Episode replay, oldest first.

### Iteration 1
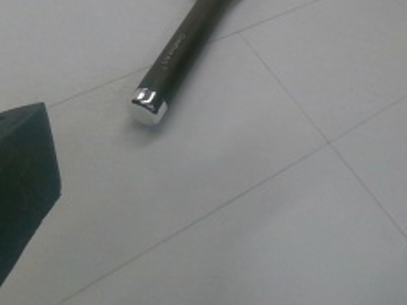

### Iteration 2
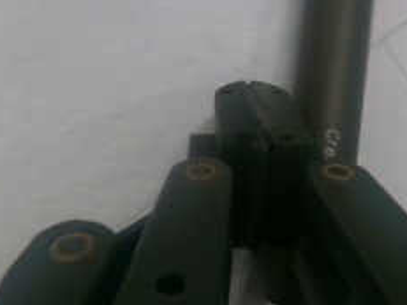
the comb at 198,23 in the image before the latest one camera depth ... 22.2 cm
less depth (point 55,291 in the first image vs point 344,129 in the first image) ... Point 55,291 in the first image
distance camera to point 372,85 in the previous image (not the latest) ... 23.5 cm
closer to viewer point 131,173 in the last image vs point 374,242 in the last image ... Point 374,242 in the last image
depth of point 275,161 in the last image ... 8.1 cm
